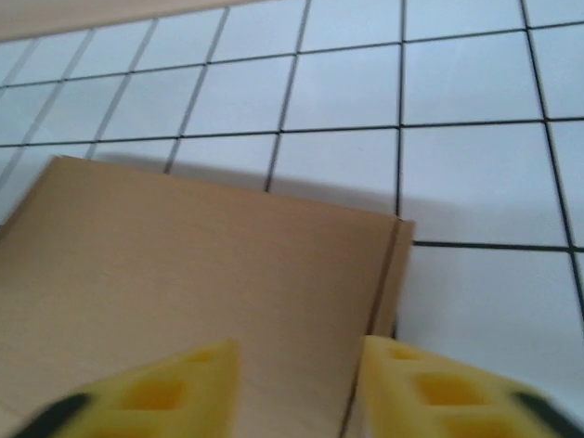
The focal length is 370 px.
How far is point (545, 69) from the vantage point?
0.280 meters

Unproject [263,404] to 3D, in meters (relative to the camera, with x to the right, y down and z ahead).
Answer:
(-0.015, 0.099, 0.195)

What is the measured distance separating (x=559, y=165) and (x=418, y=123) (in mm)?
98

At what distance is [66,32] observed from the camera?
51.0 centimetres

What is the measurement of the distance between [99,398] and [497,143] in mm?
280

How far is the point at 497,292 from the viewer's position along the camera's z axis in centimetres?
21.3

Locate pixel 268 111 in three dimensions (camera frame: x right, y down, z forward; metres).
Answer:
(-0.021, -0.097, 0.331)

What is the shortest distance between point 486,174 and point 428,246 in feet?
0.221

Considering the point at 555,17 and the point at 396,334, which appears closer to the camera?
the point at 396,334

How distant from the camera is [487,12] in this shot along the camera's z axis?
0.324m

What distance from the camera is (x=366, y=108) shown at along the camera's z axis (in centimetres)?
30.5

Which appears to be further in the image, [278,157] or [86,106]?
[86,106]

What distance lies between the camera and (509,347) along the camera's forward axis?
198 millimetres

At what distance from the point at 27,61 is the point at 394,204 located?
1.742 feet

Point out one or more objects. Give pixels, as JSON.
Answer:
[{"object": "brown panel", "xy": [199, 264]}]

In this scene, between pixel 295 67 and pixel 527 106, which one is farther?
pixel 295 67

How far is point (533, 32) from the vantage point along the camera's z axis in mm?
301

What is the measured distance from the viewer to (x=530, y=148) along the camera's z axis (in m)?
0.252
